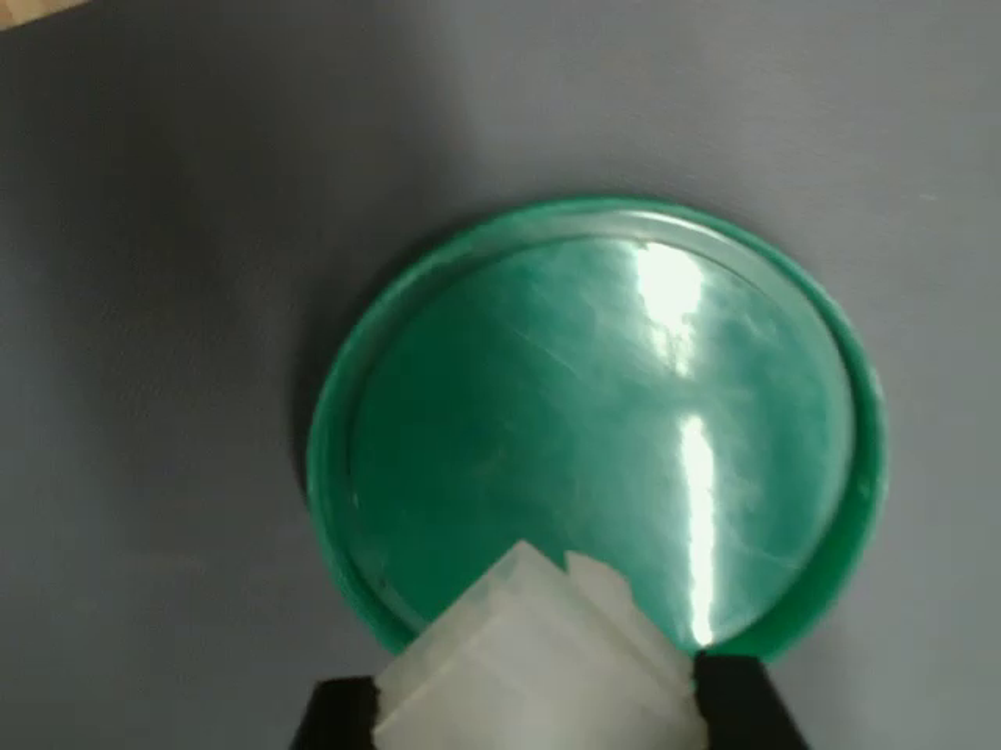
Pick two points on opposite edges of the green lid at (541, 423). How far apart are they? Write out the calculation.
True size ≈ 8.7 cm
Endpoints: (315, 420), (883, 430)
Size in the image = √((883 - 315)² + (430 - 420)²) = 568 px
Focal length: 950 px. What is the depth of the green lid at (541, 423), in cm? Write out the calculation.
Depth = focal length · true size / size in the image = 950 · 8.7 / 568 = 14.6 cm
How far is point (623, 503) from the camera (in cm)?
15.3
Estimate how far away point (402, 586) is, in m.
0.158
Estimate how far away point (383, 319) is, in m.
0.141
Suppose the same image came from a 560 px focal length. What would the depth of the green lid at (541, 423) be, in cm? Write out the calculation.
Depth = focal length · true size / size in the image = 560 · 8.7 / 568 = 8.6 cm
